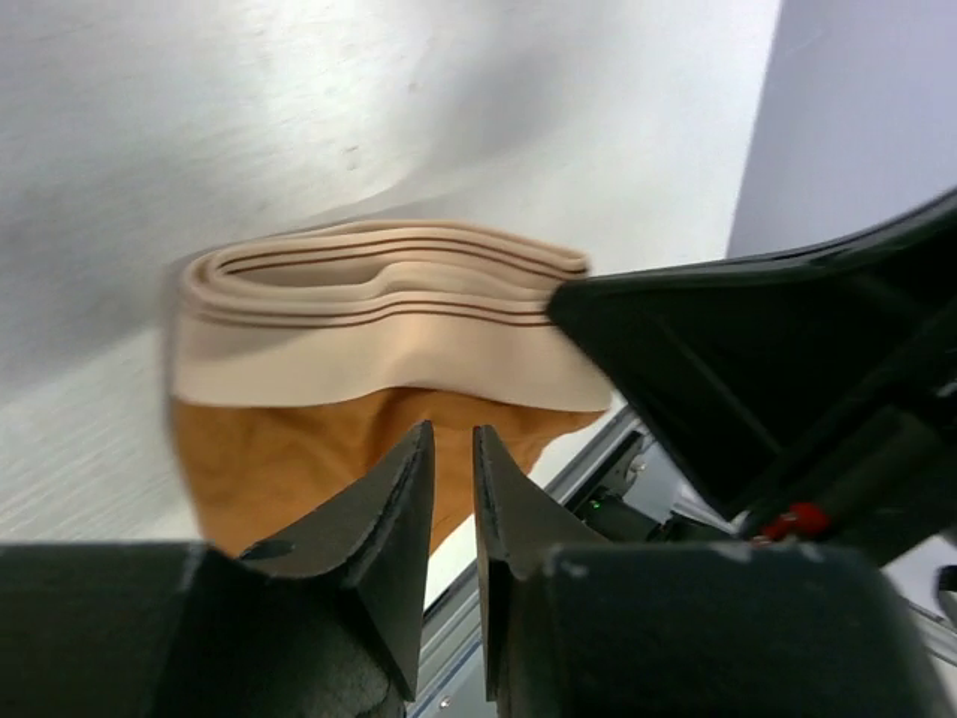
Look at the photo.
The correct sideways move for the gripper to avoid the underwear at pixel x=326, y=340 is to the right.
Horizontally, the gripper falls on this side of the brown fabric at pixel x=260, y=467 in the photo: right
